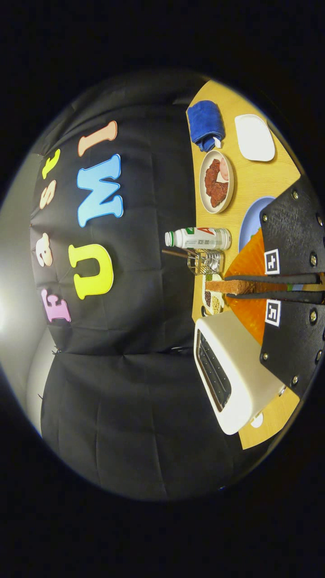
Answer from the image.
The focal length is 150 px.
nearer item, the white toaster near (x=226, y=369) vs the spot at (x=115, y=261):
the white toaster near (x=226, y=369)
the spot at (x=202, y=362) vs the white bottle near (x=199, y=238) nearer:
the spot at (x=202, y=362)
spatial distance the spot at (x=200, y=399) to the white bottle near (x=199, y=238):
788 mm
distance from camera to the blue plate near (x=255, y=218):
217 mm
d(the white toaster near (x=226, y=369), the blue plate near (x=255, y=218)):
284 mm
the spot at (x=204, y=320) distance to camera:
243 mm
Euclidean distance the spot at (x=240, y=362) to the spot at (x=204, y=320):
116 mm
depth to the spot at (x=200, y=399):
580 mm
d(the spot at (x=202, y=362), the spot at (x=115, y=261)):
608 mm
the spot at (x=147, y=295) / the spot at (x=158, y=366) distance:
449 mm
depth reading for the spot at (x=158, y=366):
788 mm
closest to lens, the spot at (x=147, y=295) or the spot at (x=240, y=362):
the spot at (x=240, y=362)
